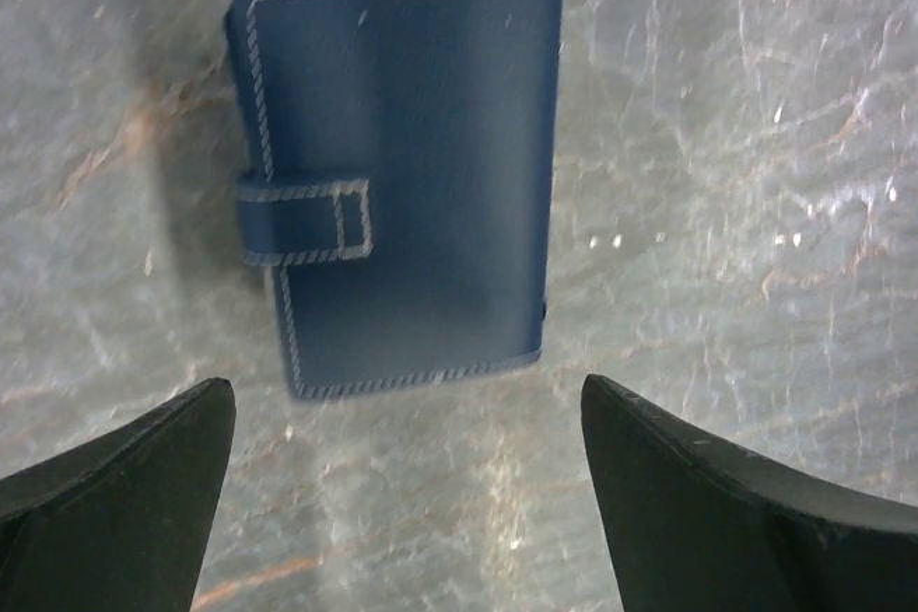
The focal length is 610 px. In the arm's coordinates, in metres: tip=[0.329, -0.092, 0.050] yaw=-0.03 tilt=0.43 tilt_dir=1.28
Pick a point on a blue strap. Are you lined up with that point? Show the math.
Blue strap: at (301, 213)
Spot straight below the gripper: (397, 351)
Offset right in the image ≈ -0.022 m
Offset up in the image ≈ 0.041 m
Image right, in the arm's axes = (cos(yaw), sin(yaw)) = (cos(-0.03), sin(-0.03)) = (1.000, -0.030)
Image up, in the arm's axes = (-sin(yaw), cos(yaw)) = (0.030, 1.000)
Move = offset right × image right + offset up × image up = -0.022 × (1.000, -0.030) + 0.041 × (0.030, 1.000) = (-0.021, 0.042) m
Goal = tip + move = (0.329, -0.092) + (-0.021, 0.042) = (0.308, -0.050) m
Distance to move = √((-0.021)² + 0.042²) = 0.047 m
Lined up (within 0.02 m)? 0.047 ≥ 0.02, so no
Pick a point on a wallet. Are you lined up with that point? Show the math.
Wallet: at (396, 69)
Spot straight below the gripper: (397, 351)
Offset right in the image ≈ 0.000 m
Offset up in the image ≈ 0.072 m
Image right, in the arm's axes = (cos(yaw), sin(yaw)) = (cos(-0.03), sin(-0.03)) = (1.000, -0.030)
Image up, in the arm's axes = (-sin(yaw), cos(yaw)) = (0.030, 1.000)
Move = offset right × image right + offset up × image up = 0.000 × (1.000, -0.030) + 0.072 × (0.030, 1.000) = (0.002, 0.072) m
Goal = tip + move = (0.329, -0.092) + (0.002, 0.072) = (0.331, -0.020) m
Distance to move = √(0.002² + 0.072²) = 0.072 m
Lined up (within 0.02 m)? 0.072 ≥ 0.02, so no
